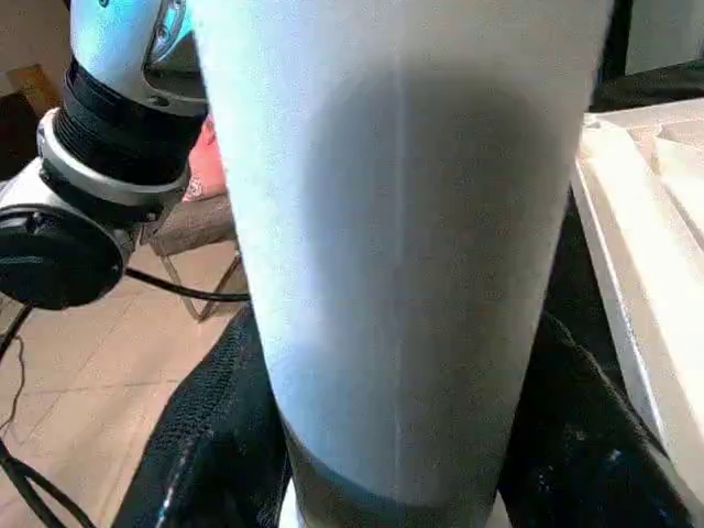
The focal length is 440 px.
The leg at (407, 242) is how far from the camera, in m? 0.047 m.
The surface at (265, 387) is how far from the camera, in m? 0.070 m.
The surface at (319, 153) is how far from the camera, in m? 0.046 m.
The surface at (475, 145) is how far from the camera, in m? 0.043 m.
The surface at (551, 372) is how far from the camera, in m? 0.072 m.
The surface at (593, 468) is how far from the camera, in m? 0.060 m.
